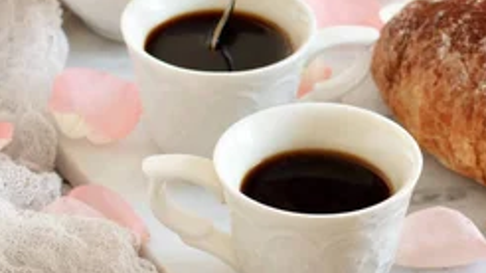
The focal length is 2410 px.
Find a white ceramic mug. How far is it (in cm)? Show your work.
Pixel: (289, 238)
Edge pixels: (151, 200), (405, 212)
Span in pixels = sqrt((405 - 151)**2 + (212 - 200)**2) = 254 px
Actual span ~ 8.6 cm
Depth = focal length * actual span / span in pixels = 2410 * 8.6 / 254 = 81.6 cm
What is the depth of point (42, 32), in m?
0.936
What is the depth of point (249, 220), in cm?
79.8
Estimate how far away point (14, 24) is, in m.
0.943
